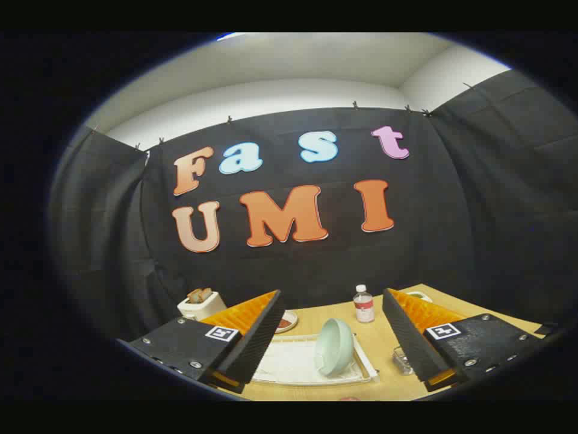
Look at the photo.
**Question:** Compute the depth of the square black-and-white marker seen at (221,333) in camera coordinates. Give it in cm. A rough figure will do. Reply in plain English.
**Answer:** 7 centimeters or so.

**Question:** Compute the depth of the spot at pixel (466,327) in camera coordinates. Give it in cm. A rough figure will do. Reply in plain English.
**Answer:** 5 centimeters or so.

**Question:** Compute the depth of the spot at pixel (443,236) in camera coordinates. Give it in cm. A rough figure will do. Reply in plain English.
**Answer:** 69 centimeters or so.

**Question:** Compute the depth of the spot at pixel (350,147) in camera coordinates. Give it in cm. A rough figure will do. Reply in plain English.
**Answer:** 80 centimeters or so.

**Question:** Compute the depth of the spot at pixel (357,137) in camera coordinates. Give it in cm. A rough figure will do. Reply in plain English.
**Answer:** 80 centimeters or so.

**Question:** Compute the depth of the spot at pixel (385,263) in camera coordinates. Give it in cm. A rough figure will do. Reply in plain English.
**Answer:** 74 centimeters or so.

**Question:** How far away does the spot at pixel (218,276) sit from the point where this was shot in cm? A rough figure will do. Reply in plain English.
**Answer:** It's about 83 centimeters away.

